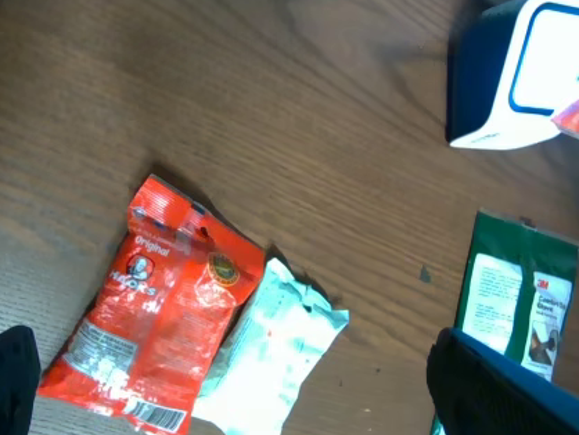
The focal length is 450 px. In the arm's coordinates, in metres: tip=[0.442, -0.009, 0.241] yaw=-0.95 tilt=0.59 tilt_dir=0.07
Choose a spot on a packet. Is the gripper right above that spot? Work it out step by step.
Packet: at (130, 367)
Spot straight below the gripper: (120, 255)
Error right in the image ≈ 0.008 m
Error up in the image ≈ -0.075 m
Image right, in the arm's axes = (cos(yaw), sin(yaw)) = (cos(-0.95), sin(-0.95)) = (0.582, -0.813)
Image up, in the arm's axes = (-sin(yaw), cos(yaw)) = (0.813, 0.582)
Move = error right × image right + error up × image up = 0.008 × (0.582, -0.813) + (-0.075) × (0.813, 0.582) = (-0.056, -0.050) m
Target = tip + move = (0.442, -0.009) + (-0.056, -0.050) = (0.386, -0.059) m
Distance to move = √((-0.056)² + (-0.050)²) = 0.075 m
Lined up (within 0.02 m)? 0.075 ≥ 0.02, so no
